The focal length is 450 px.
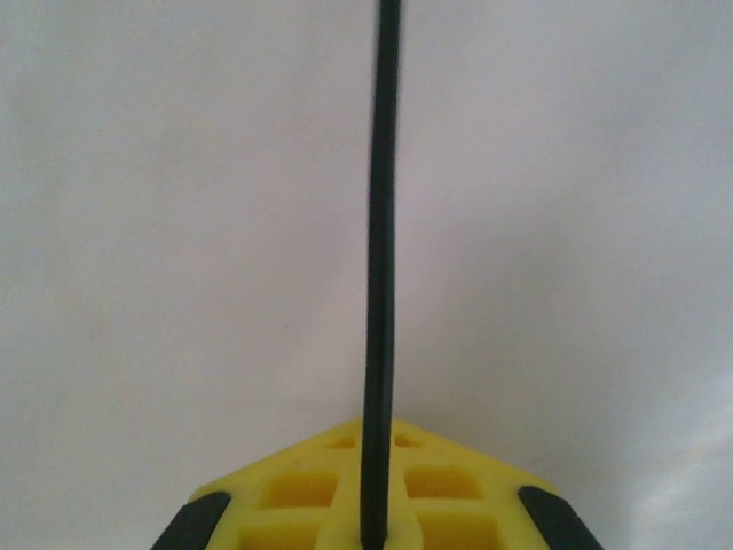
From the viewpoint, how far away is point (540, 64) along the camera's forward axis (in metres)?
0.083

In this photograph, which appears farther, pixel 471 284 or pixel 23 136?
pixel 23 136

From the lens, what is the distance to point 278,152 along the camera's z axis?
0.325ft

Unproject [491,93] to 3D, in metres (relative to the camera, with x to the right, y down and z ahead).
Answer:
(0.024, -0.035, 0.086)

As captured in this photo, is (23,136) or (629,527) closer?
(629,527)

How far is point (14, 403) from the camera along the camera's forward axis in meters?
0.128

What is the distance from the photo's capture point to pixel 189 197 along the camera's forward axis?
0.348 ft

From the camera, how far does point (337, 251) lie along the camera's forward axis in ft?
0.318

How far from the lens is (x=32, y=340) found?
0.406 ft

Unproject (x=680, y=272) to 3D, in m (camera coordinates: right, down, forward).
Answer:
(0.056, 0.000, 0.080)

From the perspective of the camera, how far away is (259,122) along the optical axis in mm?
100

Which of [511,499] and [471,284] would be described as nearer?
[511,499]

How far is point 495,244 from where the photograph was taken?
8.8cm

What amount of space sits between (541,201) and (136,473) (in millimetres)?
119

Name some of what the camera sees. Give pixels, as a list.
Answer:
- black cable (381, 228)

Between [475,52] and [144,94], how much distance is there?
7.7 cm

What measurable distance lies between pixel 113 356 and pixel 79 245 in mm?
30

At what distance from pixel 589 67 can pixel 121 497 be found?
0.149 metres
